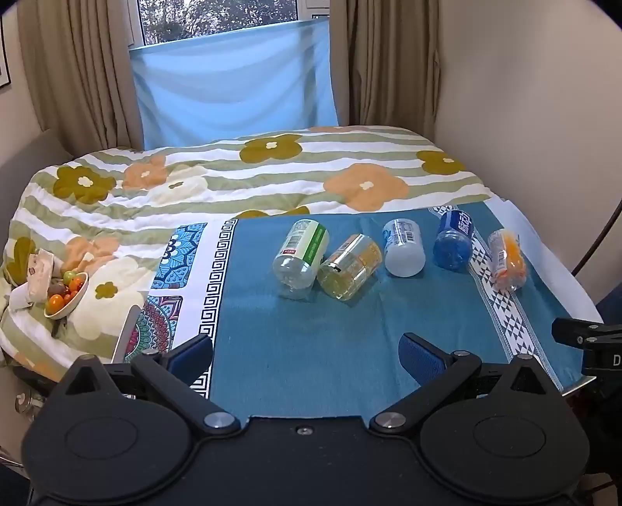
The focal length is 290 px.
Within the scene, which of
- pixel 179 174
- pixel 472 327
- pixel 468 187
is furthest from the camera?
pixel 179 174

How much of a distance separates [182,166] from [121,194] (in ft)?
0.971

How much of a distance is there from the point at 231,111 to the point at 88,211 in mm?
943

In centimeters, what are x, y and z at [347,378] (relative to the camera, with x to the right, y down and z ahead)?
(4.9, 12.6, 32.1)

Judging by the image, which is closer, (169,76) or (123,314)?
(123,314)

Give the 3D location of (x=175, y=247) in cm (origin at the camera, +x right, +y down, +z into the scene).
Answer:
(-23.8, -4.1, 49.8)

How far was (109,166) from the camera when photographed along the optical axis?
1138 millimetres

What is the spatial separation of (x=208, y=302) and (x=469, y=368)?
38.3 cm

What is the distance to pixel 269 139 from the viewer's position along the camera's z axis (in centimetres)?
119.3

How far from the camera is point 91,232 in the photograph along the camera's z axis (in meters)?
0.856

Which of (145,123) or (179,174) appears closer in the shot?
(179,174)

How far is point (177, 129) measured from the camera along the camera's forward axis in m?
1.429

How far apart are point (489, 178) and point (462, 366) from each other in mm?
1281

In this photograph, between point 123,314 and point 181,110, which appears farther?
point 181,110

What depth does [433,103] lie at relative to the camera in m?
1.258

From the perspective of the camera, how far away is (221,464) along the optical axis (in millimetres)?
47

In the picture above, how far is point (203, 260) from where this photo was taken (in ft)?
1.542

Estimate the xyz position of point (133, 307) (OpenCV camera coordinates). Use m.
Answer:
(-0.247, 0.053, 0.363)

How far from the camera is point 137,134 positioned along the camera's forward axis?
1.344 meters

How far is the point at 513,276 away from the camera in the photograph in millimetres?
352

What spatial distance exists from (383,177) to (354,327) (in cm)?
74.1

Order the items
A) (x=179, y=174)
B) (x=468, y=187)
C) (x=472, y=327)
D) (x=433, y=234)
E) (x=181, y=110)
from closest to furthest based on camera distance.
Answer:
1. (x=472, y=327)
2. (x=433, y=234)
3. (x=468, y=187)
4. (x=179, y=174)
5. (x=181, y=110)

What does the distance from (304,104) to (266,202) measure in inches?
36.56
